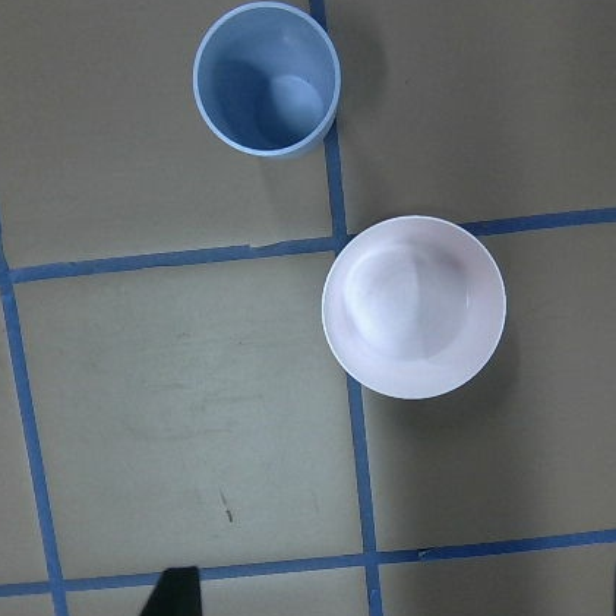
does the blue cup fall within 90 centimeters of gripper tips
(yes/no)
Yes
